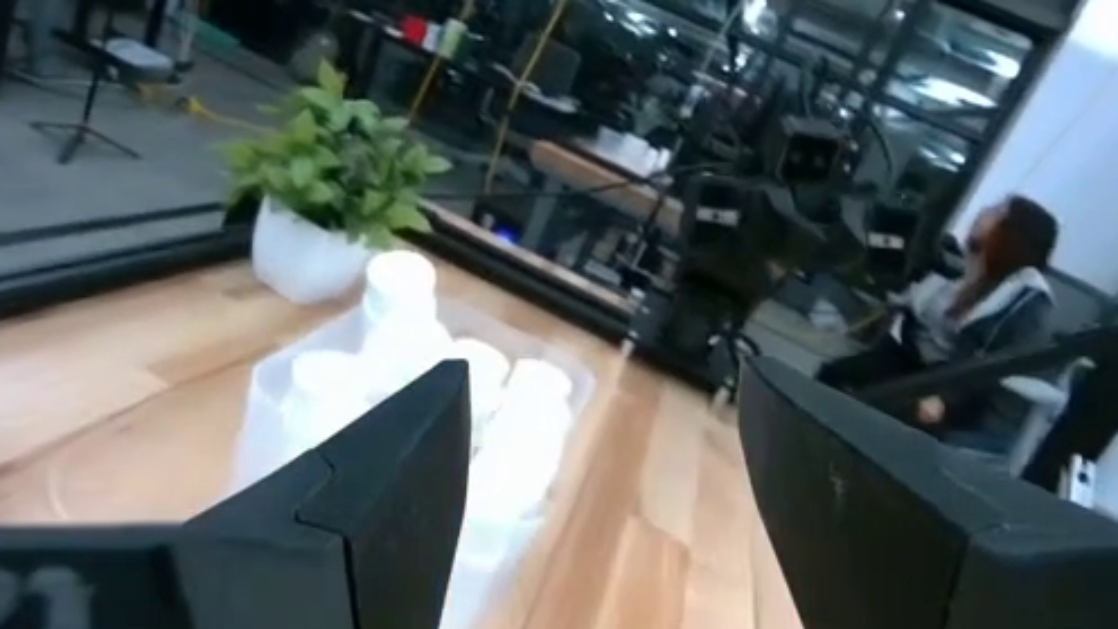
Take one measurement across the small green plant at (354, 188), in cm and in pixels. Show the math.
Actual size ≈ 10.9 cm
Opposite edges: (278, 130), (409, 229)
Size in the image = √((409 − 278)² + (229 − 130)²) = 164 px
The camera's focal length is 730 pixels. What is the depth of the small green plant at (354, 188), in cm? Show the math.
Distance = focal length × actual size / size in the image = 730 × 10.9 / 164 = 48.5 cm
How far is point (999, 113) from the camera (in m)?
3.260
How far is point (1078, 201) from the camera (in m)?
3.156
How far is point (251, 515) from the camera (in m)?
0.060
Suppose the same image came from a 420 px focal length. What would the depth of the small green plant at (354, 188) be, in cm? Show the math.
Distance = focal length × actual size / size in the image = 420 × 10.9 / 164 = 27.9 cm
